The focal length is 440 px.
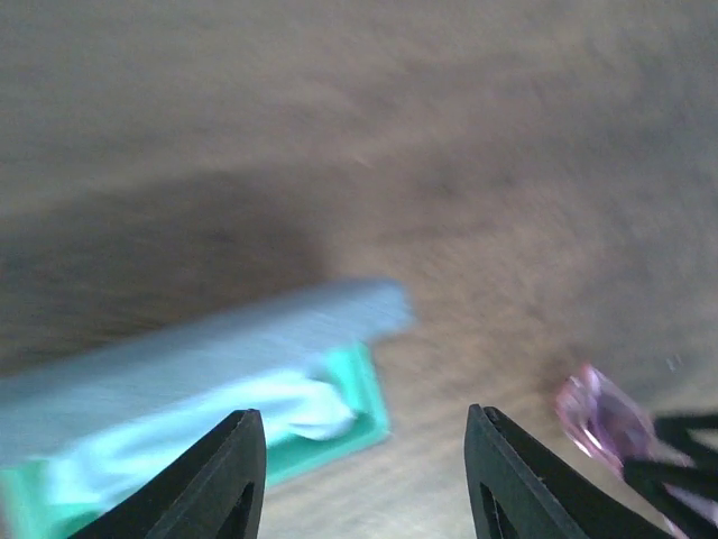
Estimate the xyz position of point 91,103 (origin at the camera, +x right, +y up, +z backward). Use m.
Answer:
(-0.128, 0.080, -0.204)

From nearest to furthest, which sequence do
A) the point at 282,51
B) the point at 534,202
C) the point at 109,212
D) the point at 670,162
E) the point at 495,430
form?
the point at 495,430
the point at 109,212
the point at 282,51
the point at 534,202
the point at 670,162

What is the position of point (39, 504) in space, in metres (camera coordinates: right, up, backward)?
(-0.128, -0.091, -0.172)

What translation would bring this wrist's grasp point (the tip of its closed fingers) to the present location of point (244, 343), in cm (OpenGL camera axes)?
(-4.0, 1.2, -4.8)

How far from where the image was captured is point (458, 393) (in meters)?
0.252

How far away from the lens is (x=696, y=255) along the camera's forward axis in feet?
1.029

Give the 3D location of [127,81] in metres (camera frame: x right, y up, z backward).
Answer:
(-0.114, 0.092, -0.209)

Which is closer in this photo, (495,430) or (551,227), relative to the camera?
(495,430)

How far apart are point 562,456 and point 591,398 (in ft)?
0.134

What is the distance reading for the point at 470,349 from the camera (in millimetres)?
256

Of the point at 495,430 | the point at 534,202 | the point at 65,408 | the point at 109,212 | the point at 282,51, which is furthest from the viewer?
the point at 534,202

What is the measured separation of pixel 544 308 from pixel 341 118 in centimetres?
16.7

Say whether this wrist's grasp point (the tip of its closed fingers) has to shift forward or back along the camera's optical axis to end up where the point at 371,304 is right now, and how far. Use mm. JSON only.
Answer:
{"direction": "forward", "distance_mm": 62}

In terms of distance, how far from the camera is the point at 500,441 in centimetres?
7.4

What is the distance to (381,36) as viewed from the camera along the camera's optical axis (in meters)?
0.250

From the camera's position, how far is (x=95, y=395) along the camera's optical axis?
129 millimetres

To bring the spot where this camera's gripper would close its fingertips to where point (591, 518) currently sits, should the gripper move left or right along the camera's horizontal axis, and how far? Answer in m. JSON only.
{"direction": "right", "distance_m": 0.027}

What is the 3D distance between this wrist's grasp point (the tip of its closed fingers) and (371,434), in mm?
137

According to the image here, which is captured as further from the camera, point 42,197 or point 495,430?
point 42,197

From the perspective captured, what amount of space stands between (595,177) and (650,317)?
10.3 cm

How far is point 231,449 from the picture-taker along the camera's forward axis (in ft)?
0.240

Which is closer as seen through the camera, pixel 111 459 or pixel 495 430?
pixel 495 430

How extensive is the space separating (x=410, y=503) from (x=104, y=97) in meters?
0.259

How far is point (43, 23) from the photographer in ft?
0.657

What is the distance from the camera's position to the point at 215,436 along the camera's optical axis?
7.7 cm

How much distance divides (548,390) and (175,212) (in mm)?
236

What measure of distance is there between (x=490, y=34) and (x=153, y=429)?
0.937ft
